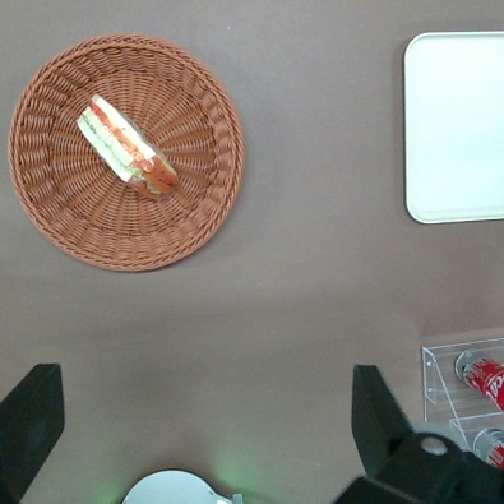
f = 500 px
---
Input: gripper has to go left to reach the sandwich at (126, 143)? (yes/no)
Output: Yes.
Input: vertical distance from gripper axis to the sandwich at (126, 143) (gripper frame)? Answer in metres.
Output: 0.065 metres up.
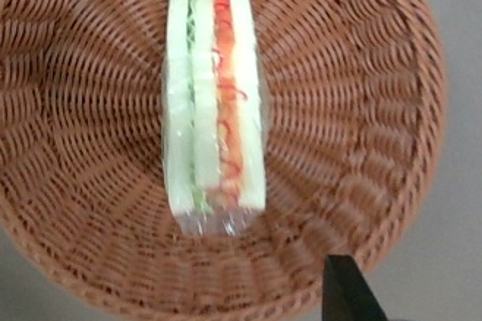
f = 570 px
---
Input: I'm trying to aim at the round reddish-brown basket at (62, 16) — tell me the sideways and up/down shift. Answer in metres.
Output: 0.080 metres left; 0.058 metres up.
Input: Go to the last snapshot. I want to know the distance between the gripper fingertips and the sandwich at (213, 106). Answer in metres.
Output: About 0.145 metres.
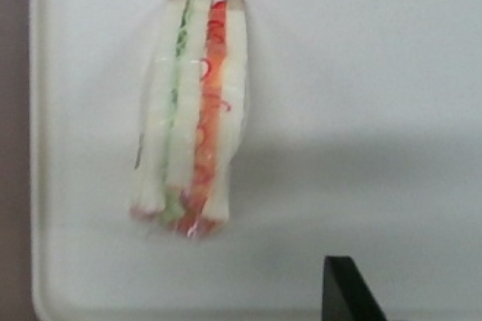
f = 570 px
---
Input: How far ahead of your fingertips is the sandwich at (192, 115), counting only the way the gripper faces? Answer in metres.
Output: About 0.121 metres.
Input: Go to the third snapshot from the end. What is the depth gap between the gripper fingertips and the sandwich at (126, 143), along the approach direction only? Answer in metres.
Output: About 0.423 metres.
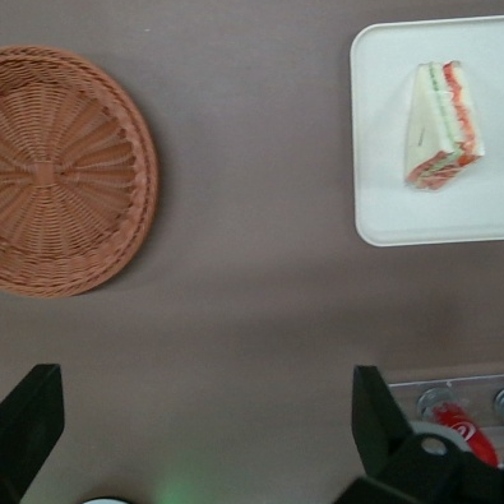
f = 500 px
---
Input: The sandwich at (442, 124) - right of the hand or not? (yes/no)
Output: Yes.
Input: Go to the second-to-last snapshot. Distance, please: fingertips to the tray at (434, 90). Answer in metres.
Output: About 0.254 metres.
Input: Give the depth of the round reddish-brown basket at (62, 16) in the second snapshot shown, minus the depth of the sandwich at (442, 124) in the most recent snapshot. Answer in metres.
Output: -0.140 metres.
